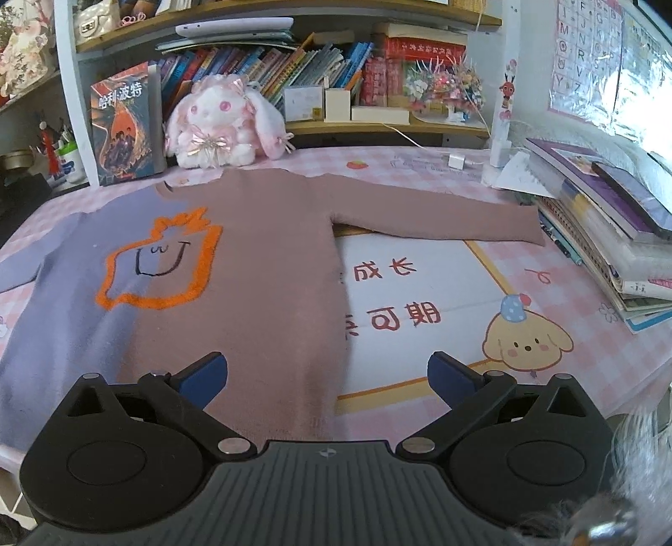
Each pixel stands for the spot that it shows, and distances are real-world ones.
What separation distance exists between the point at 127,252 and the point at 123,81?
1.306 feet

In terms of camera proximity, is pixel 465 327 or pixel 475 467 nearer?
pixel 475 467

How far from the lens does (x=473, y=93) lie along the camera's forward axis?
573 millimetres

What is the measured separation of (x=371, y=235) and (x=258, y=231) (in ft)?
0.41

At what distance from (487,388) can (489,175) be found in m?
0.49

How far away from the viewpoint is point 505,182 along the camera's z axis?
38.8cm

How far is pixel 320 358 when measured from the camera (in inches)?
8.78

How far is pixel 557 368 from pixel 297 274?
0.25 meters

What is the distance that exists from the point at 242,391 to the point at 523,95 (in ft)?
3.88

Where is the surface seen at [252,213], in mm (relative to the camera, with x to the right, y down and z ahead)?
(-87, -80, 366)

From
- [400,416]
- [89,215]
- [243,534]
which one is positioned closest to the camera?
[243,534]

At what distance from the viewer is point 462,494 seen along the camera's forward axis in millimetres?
40

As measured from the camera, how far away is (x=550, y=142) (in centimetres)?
33.5

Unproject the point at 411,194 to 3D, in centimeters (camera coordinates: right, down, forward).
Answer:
(11.9, -11.8, 40.9)

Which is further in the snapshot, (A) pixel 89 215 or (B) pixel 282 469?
(A) pixel 89 215

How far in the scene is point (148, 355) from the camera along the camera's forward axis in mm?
218

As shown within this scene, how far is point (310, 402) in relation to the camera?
198mm

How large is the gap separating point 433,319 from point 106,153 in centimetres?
66.0

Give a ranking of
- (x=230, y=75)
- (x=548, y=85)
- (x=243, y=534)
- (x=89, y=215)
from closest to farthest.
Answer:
(x=243, y=534) < (x=89, y=215) < (x=230, y=75) < (x=548, y=85)

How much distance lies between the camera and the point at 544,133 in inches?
28.36

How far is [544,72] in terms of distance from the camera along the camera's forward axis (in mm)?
727

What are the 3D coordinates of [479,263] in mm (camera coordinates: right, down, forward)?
(166, -17, 308)

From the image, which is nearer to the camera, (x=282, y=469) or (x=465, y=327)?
(x=282, y=469)
